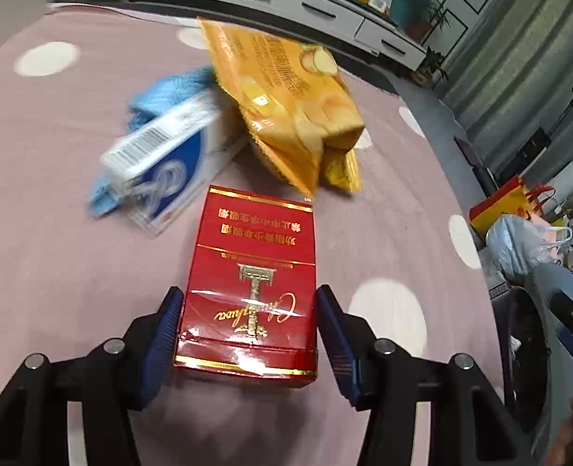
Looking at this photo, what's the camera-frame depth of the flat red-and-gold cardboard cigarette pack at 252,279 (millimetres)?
Roughly 113 mm from the viewpoint.
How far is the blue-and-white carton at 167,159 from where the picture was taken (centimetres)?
The blue-and-white carton at 167,159 sits about 13.4 cm away.
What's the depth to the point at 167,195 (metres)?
About 0.144 m from the camera.
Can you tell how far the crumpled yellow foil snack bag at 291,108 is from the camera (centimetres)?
Looks like 15.7 cm.
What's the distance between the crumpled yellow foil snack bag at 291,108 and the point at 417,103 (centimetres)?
Around 205.0 cm, point to point.
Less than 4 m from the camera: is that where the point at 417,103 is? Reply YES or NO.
YES.
